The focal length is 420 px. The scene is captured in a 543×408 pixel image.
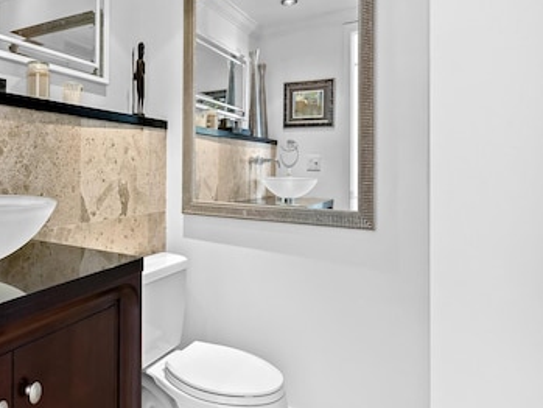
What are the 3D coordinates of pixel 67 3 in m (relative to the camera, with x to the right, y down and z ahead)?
(-0.85, -0.83, 1.54)

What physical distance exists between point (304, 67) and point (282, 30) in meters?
0.20

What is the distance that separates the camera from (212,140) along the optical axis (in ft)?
6.45

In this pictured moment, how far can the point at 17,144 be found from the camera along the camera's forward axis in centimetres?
127

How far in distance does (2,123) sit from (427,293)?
5.15 feet

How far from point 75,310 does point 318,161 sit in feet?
3.88

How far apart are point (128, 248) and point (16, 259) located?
0.83 m

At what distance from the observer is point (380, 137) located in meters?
1.68

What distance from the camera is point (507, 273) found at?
3.12ft

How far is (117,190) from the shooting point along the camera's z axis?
1763 mm

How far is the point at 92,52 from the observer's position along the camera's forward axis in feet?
5.54

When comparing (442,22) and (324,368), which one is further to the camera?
(324,368)

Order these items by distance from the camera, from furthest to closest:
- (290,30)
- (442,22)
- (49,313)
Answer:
(290,30)
(442,22)
(49,313)

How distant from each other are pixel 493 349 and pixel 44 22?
67.2 inches

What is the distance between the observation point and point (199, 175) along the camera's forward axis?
1.99 m

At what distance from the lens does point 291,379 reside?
1897mm

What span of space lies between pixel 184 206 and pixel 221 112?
0.49 metres

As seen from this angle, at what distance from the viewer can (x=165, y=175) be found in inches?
80.7

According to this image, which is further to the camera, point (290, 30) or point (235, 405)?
point (290, 30)

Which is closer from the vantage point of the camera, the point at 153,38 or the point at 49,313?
the point at 49,313

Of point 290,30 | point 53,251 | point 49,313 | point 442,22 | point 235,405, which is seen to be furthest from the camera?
point 290,30

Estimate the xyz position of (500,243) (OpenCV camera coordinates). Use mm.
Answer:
(437, 70, 951)

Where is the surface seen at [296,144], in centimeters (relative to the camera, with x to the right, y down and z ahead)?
(9, -27, 184)
